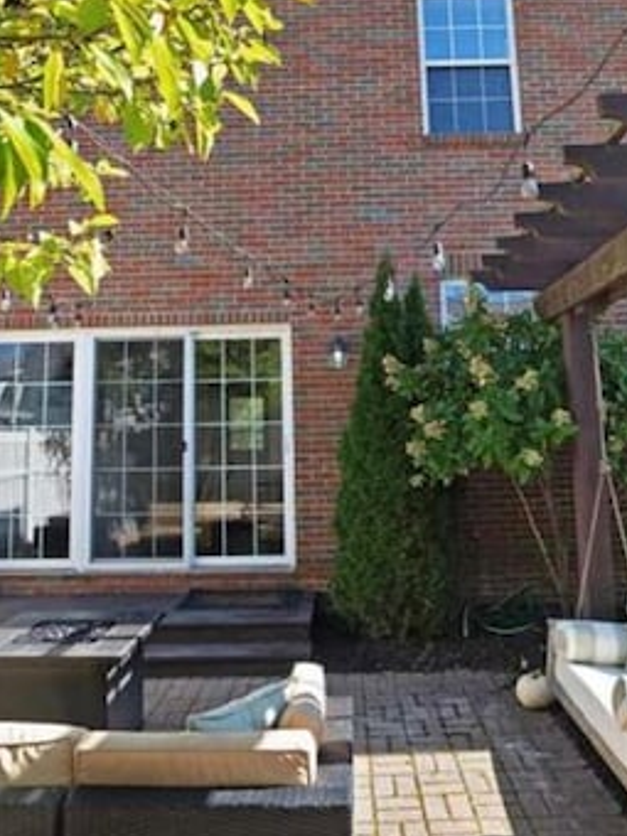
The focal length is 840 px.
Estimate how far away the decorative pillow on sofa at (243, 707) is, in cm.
283.6
